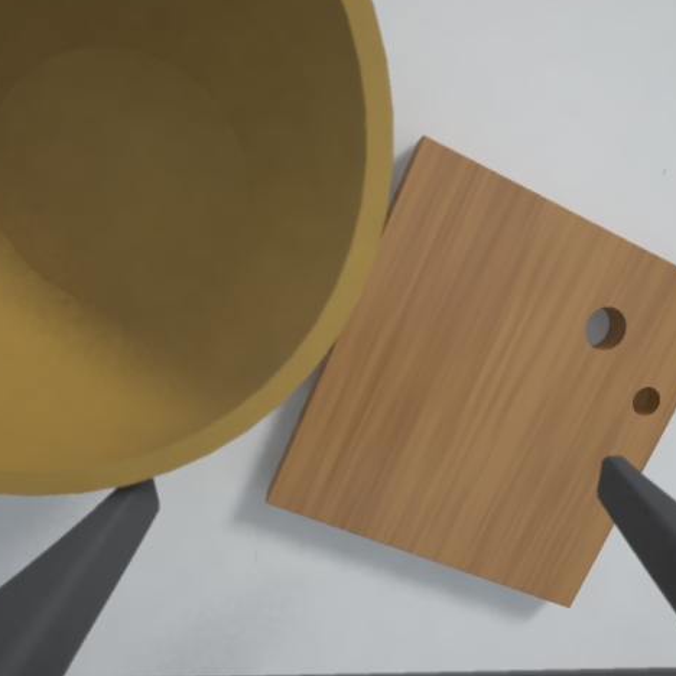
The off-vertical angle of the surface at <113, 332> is 41 deg.
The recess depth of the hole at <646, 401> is 0.6 centimeters.
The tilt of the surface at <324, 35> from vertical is 15 deg.
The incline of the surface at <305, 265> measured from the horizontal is 64 deg.
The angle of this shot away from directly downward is 9 deg.
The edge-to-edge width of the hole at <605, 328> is 1.4 centimeters.
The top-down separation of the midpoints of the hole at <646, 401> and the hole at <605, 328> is 2.9 centimeters.
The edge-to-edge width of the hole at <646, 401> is 1.0 centimeters.
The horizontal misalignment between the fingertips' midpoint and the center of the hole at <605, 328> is 8.5 centimeters.
